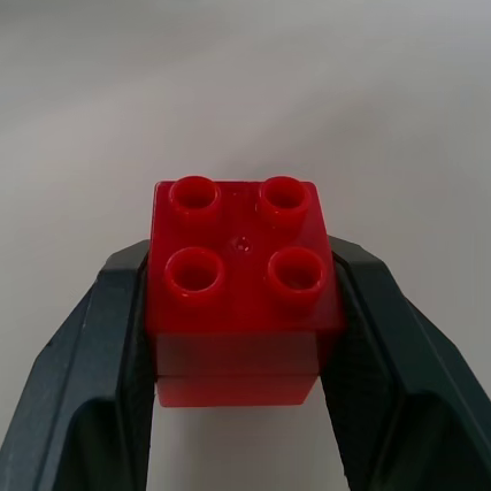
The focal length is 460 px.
I'm curious how wide the small red studded plastic brick at pixel (244,290) is. Answer in metres. Number only. -> 0.030
distance camera the small red studded plastic brick at pixel (244,290)
Answer in metres. Number only. -> 0.072
